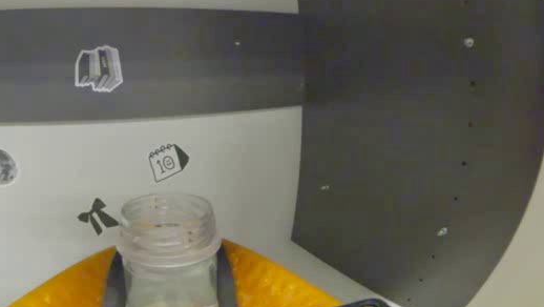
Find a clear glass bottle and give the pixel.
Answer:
[169,300]

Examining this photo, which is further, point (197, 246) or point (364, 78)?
point (364, 78)

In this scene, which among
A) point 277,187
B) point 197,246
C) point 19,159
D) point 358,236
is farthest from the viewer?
point 277,187

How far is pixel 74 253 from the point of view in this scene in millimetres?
296

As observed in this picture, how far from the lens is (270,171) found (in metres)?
0.392

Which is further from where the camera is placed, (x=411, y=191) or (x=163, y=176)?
(x=163, y=176)

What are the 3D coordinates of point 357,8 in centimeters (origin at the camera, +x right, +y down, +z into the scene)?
(9.0, -14.5, 28.7)

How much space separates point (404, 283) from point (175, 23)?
0.358 m

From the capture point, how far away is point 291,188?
16.43 inches

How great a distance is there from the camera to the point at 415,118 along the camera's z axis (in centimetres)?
26.1

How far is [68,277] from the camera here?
10.5cm

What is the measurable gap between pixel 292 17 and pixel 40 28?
0.272 m

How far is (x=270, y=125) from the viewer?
375mm

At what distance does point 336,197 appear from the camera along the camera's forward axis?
0.361m

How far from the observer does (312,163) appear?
0.391m

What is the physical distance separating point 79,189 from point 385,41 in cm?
31.9

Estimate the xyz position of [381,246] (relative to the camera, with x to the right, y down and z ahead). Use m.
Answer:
(0.111, 0.105, 0.306)

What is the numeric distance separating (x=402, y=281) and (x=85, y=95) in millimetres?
354
